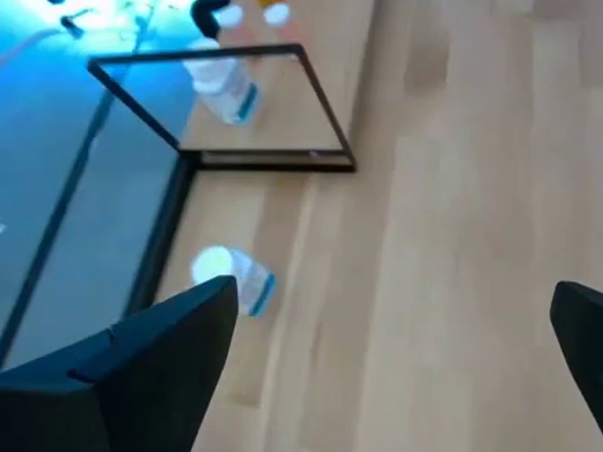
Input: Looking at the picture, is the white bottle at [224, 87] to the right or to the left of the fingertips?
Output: left
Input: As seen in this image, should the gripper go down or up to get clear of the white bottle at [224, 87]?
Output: down
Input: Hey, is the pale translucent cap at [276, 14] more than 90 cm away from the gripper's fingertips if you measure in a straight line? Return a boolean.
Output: false
